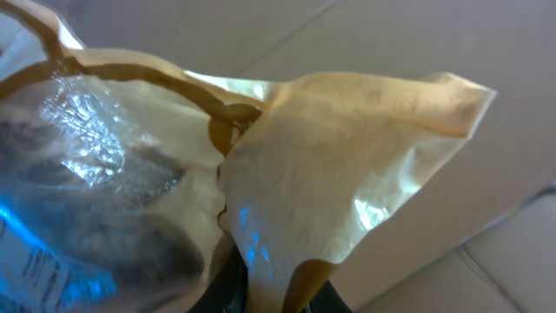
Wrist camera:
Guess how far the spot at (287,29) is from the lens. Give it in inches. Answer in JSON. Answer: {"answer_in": 8.6}
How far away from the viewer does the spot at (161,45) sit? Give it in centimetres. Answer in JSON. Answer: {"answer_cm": 19.6}
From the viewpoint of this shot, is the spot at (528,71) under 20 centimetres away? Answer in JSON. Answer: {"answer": false}
